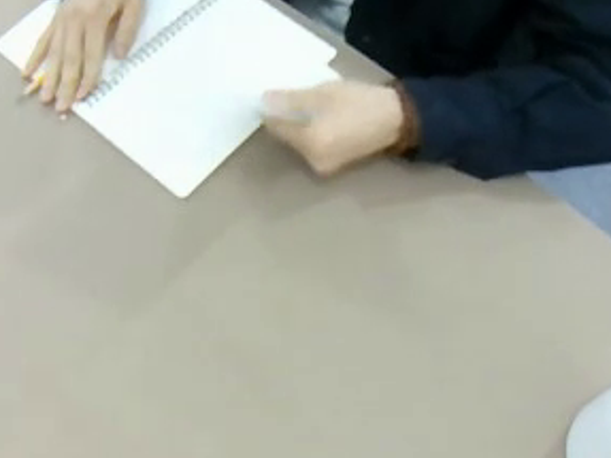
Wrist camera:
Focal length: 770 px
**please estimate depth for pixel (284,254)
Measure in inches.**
25.4 in

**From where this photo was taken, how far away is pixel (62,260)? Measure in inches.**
25.2 in

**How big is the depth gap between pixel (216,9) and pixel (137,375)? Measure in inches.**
6.2 in

